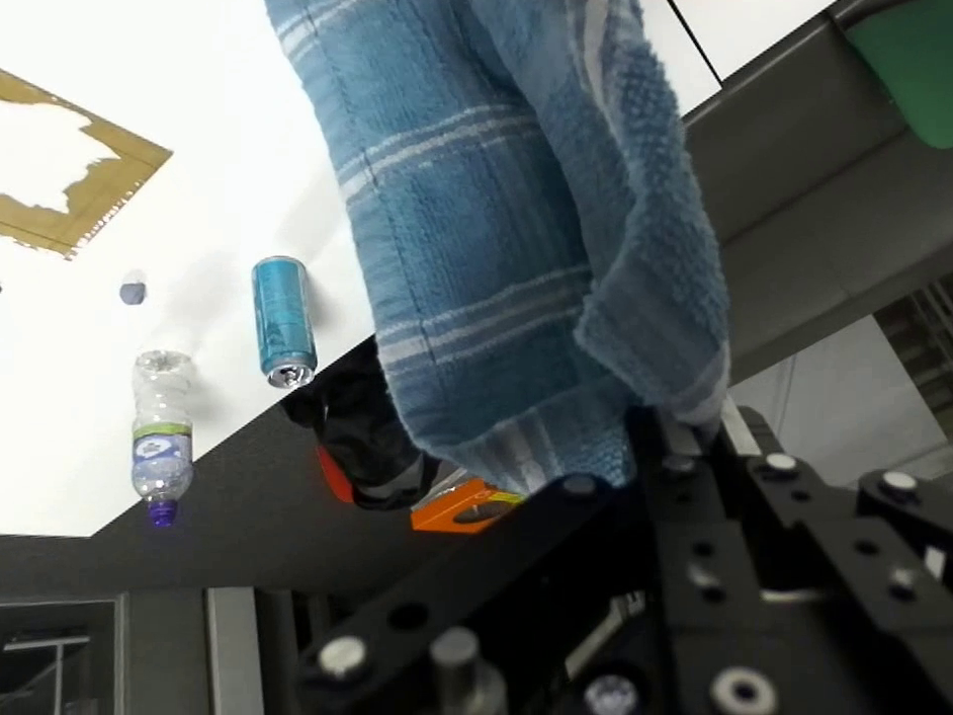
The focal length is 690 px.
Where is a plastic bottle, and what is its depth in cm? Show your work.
Pixel: (162, 367)
Opposite edges: (162, 526), (164, 351)
Apparent size = √((164 - 162)² + (526 - 351)²) = 175 px
Real size ≈ 25.2 cm
Distance = focal length · real size / apparent size = 690 · 25.2 / 175 = 99.4 cm
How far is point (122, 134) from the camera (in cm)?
68.1
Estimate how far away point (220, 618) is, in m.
4.267
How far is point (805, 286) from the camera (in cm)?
174.0
